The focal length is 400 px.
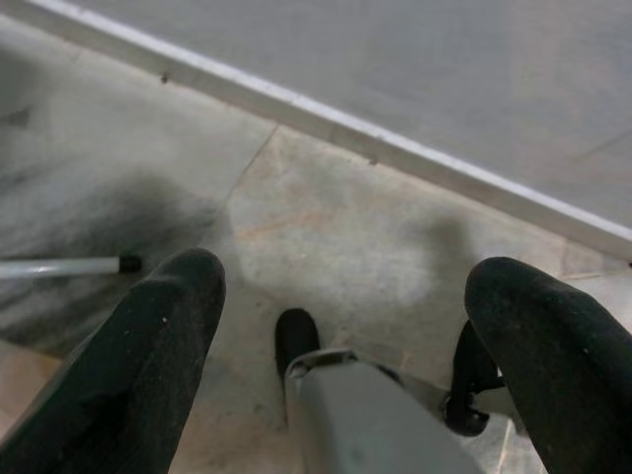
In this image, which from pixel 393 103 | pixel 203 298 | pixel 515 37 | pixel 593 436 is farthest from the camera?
pixel 393 103

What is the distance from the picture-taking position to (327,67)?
1.629 feet

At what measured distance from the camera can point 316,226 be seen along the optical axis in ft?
2.176

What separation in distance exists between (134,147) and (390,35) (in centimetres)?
45.0

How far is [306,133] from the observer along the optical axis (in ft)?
2.199

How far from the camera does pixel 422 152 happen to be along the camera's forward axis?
0.611 m

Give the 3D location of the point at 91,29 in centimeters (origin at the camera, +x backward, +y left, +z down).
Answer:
(-59.3, 33.7, -30.5)

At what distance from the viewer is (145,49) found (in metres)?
0.595

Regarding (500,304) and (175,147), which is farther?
(175,147)

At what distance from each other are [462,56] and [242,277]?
0.439 meters

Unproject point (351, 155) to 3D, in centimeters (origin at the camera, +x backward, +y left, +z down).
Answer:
(-67.1, -5.3, -13.2)

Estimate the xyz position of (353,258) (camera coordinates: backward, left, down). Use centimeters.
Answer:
(-66.2, -5.5, 3.8)

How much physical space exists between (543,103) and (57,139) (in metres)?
0.690

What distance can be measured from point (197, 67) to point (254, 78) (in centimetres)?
8.3

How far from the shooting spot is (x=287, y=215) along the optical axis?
66.2cm

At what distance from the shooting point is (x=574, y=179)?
54.0 cm

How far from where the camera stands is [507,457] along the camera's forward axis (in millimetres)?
624

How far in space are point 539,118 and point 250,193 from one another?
0.422m

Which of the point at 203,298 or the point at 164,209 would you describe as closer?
the point at 203,298

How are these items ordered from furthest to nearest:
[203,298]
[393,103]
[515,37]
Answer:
[393,103]
[515,37]
[203,298]

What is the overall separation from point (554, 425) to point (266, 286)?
0.594 m

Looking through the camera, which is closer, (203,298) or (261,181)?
(203,298)

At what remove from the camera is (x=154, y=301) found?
0.070 metres
